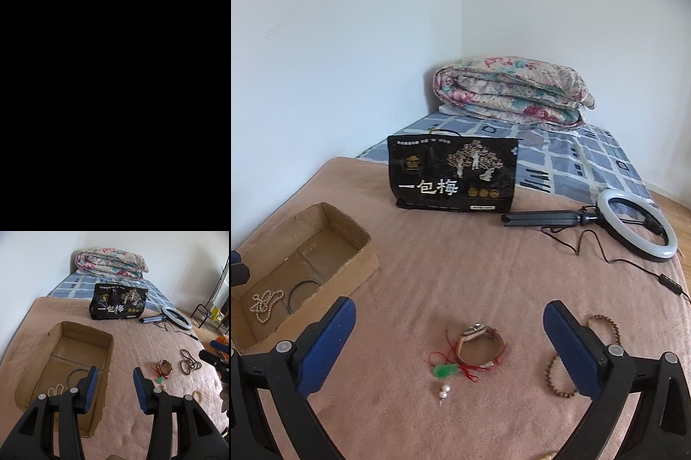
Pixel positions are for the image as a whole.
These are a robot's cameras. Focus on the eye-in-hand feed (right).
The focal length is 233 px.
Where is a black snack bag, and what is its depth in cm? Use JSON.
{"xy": [453, 176], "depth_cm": 41.5}
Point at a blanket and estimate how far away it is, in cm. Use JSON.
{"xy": [446, 256], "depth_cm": 36.9}
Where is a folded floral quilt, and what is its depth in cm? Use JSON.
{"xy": [511, 90], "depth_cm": 86.1}
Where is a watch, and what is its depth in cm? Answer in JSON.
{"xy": [481, 341], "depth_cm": 26.5}
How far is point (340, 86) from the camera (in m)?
0.54
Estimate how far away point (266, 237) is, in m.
0.31
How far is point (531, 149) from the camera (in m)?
0.74
